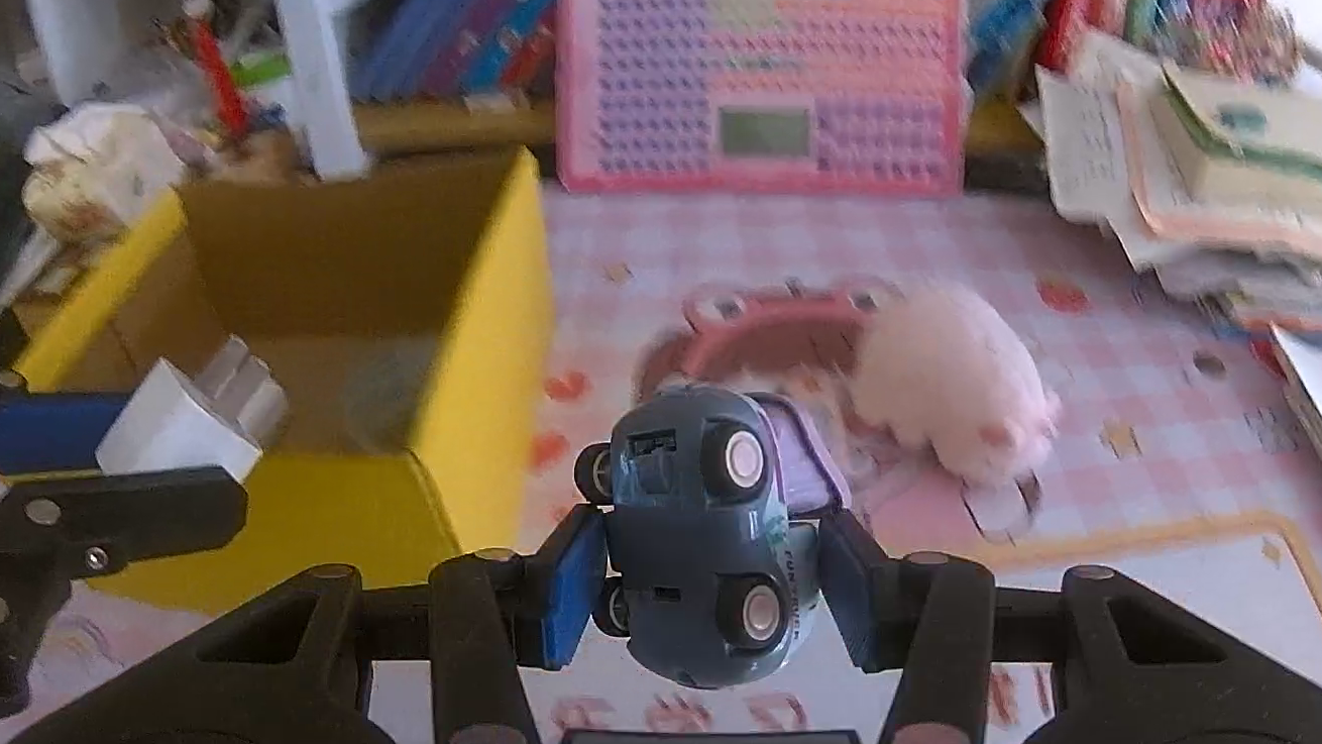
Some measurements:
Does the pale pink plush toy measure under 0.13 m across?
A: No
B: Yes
B
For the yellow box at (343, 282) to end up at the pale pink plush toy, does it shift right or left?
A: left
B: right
B
